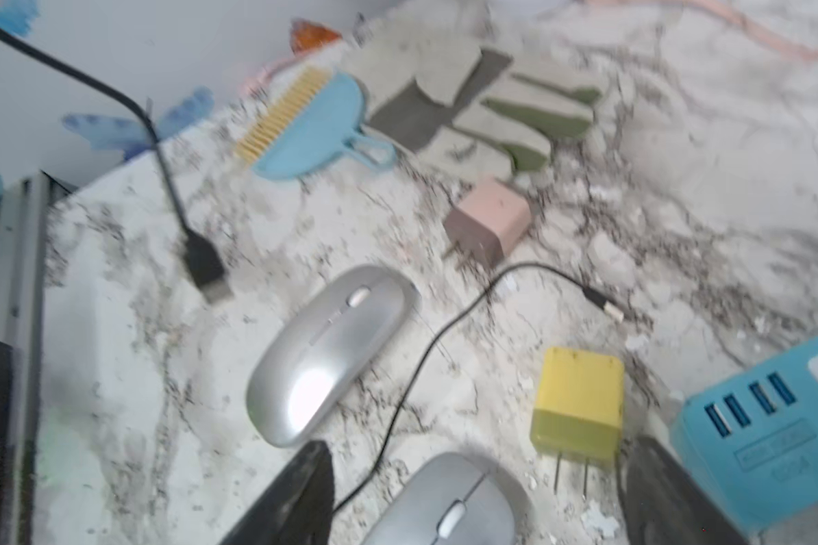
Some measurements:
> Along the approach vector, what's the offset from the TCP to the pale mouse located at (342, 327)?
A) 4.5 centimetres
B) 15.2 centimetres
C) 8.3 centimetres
B)
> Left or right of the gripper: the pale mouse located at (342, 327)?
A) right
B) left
B)
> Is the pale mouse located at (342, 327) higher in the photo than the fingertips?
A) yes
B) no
A)
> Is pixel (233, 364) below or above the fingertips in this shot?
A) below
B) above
B)
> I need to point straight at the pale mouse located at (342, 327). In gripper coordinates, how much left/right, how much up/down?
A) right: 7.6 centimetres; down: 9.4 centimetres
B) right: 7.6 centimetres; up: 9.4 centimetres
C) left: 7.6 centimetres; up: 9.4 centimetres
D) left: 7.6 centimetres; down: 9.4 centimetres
D)
